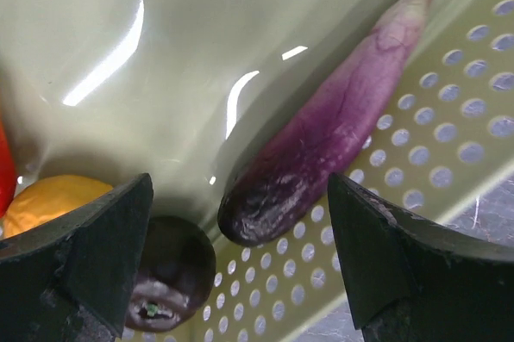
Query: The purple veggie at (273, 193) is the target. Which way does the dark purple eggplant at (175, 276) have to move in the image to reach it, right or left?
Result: right
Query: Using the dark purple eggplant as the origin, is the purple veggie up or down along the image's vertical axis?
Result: up
